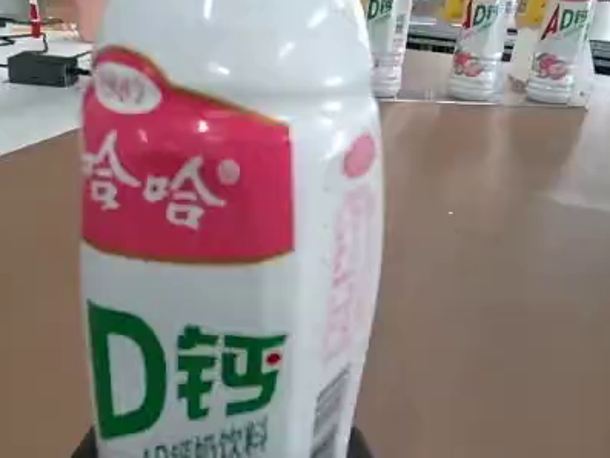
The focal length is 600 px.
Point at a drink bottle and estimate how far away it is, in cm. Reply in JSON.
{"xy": [229, 266], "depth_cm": 8.5}
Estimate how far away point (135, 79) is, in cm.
8.2
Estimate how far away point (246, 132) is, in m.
0.080
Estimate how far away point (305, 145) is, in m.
0.083
